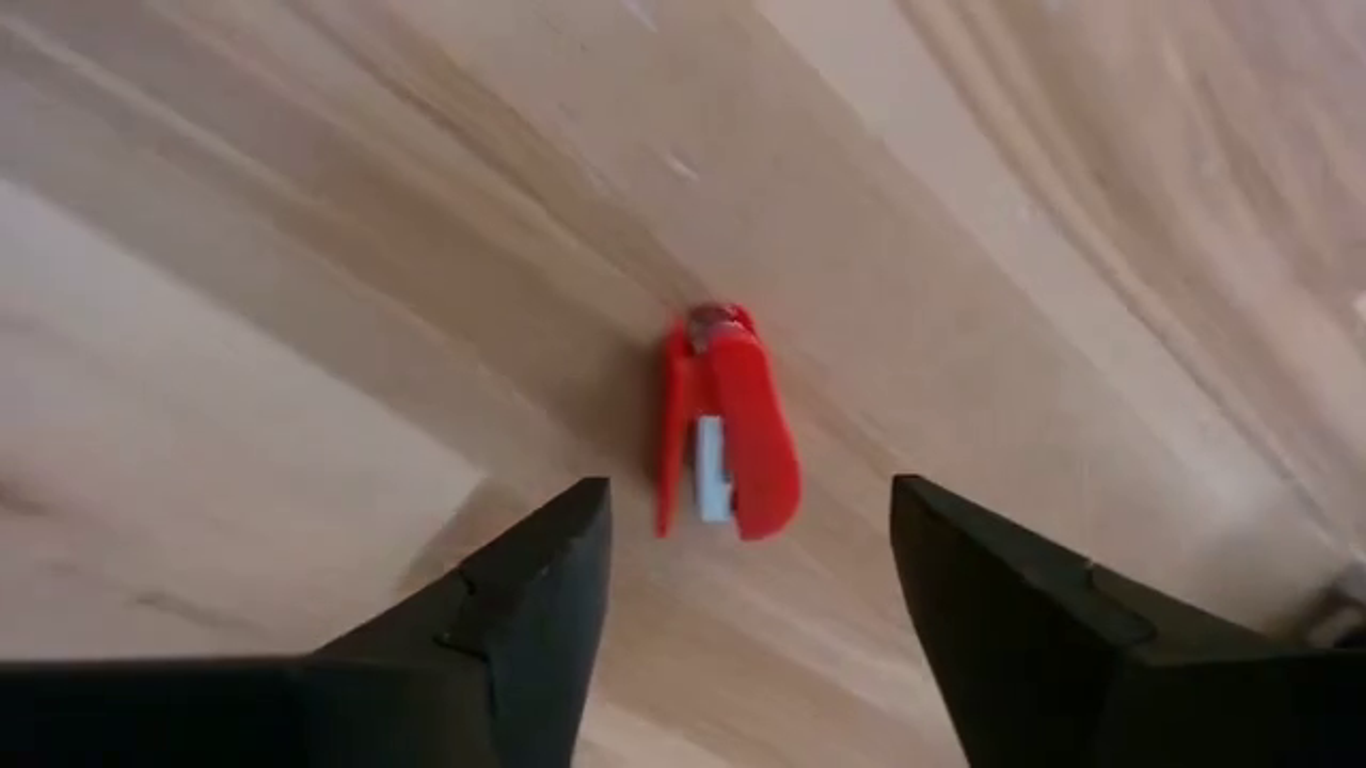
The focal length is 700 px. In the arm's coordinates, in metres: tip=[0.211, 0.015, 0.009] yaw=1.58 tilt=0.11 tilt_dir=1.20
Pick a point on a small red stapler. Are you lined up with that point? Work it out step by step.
Small red stapler: pixel (726, 436)
Going straight down, the gripper lands at: (744, 452)
Gap right in the image ~ -0.003 m
Gap up in the image ~ 0.002 m
Image right, in the arm's axes = (cos(yaw), sin(yaw)) = (cos(1.58), sin(1.58)) = (-0.009, 1.000)
Image up, in the arm's axes = (-sin(yaw), cos(yaw)) = (-1.000, -0.009)
Move = gap right * image right + gap up * image up = -0.003 * (-0.009, 1.000) + 0.002 * (-1.000, -0.009) = (-0.002, -0.003) m
Goal = tip + move = (0.211, 0.015) + (-0.002, -0.003) = (0.209, 0.012) m
Distance to move = sqrt((-0.002)**2 + (-0.003)**2) = 0.004 m
Lined up (within 0.02 m)? 0.004 < 0.02, so yes
